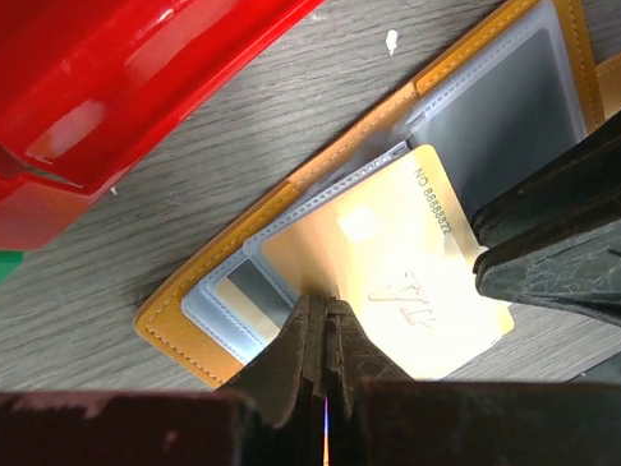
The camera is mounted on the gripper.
Question: Estimate the true distance between the spot at (613,259) and the spot at (252,19). Use centimeters. Answer in JSON.
Answer: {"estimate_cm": 10.1}

Question: please estimate depth for the spot at (170,301)
Use centimeters. Answer in JSON.
Answer: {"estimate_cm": 13.7}

Question: I want to know how far the spot at (222,216) is from the camera. Use centimeters. Answer in JSON.
Answer: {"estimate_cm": 13.6}

Question: farther from camera: the spot at (613,259) than the spot at (252,19)? Answer in JSON.
Answer: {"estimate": true}

Question: Which is more close to camera, the spot at (327,369) or the spot at (399,120)? Answer in JSON.
Answer: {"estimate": "spot at (327,369)"}

Question: what depth is the spot at (323,190) at
Use centimeters. Answer in JSON.
Answer: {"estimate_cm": 13.8}

